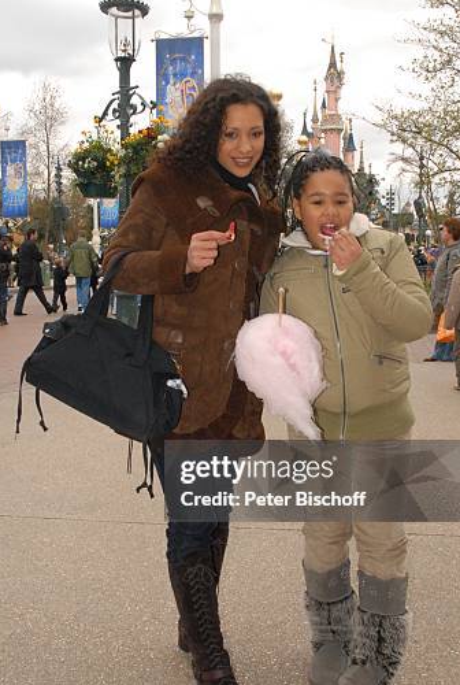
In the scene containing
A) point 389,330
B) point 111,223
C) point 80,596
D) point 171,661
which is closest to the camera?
point 389,330

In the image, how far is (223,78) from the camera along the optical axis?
2.36 metres

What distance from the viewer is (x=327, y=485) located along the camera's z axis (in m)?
2.27

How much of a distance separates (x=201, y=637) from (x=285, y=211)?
4.55ft

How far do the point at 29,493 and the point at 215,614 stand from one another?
2.29 metres

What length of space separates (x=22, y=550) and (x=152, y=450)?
1.52 meters

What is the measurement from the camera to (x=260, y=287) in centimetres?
237

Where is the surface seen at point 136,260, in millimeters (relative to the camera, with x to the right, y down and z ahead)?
(-275, -239, 2149)

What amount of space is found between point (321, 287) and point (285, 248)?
234 mm

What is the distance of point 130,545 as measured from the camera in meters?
3.55

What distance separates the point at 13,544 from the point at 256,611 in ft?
4.42

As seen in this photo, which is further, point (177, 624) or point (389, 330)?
point (177, 624)

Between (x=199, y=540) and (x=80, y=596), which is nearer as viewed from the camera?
(x=199, y=540)

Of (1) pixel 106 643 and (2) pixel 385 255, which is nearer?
(2) pixel 385 255

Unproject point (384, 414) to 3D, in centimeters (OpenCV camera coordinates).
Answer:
(47, 22, 224)

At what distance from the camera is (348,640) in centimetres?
240

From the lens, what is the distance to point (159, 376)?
7.13 feet

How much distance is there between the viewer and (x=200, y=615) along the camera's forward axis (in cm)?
230

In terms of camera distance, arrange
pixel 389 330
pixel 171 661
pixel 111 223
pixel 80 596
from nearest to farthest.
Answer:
pixel 389 330
pixel 171 661
pixel 80 596
pixel 111 223

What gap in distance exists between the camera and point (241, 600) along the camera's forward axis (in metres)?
2.99

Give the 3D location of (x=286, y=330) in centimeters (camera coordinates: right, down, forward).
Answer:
(16, -3, 212)

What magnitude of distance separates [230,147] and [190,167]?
0.14 metres

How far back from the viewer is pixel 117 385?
214 centimetres
